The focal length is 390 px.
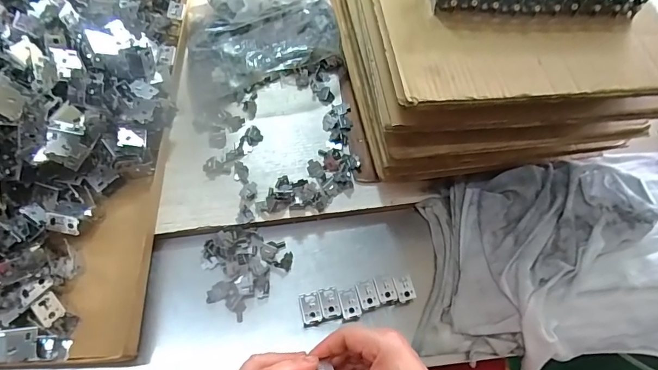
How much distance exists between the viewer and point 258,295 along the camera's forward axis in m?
0.475

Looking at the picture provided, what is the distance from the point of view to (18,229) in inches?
16.52

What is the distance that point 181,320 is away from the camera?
45.8 cm

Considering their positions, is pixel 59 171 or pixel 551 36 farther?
pixel 59 171

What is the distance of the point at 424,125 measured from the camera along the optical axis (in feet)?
1.271

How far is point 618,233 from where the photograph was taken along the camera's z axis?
0.450 m

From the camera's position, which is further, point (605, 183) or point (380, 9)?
point (605, 183)

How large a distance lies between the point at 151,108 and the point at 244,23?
18.9cm

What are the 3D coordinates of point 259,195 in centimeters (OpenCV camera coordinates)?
(-9.1, 1.4, 51.3)

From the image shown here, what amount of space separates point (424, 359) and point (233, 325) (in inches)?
8.87

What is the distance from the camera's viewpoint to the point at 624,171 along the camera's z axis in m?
0.495

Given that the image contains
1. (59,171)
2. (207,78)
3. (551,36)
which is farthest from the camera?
(207,78)

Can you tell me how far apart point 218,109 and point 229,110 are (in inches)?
0.60

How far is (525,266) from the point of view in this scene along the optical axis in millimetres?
448

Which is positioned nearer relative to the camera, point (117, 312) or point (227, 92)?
point (117, 312)

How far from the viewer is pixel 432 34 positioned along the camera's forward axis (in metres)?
0.392

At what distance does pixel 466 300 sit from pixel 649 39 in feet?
1.115

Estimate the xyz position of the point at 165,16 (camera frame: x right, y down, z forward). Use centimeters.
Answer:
(-25.2, -25.8, 60.3)

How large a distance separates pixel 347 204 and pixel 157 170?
0.246 metres

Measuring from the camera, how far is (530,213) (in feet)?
1.553

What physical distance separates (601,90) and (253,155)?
1.305 ft

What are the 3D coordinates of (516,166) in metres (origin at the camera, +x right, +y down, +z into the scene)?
(0.235, -0.023, 0.491)

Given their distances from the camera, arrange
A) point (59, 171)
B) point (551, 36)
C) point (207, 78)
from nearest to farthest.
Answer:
point (551, 36) < point (59, 171) < point (207, 78)
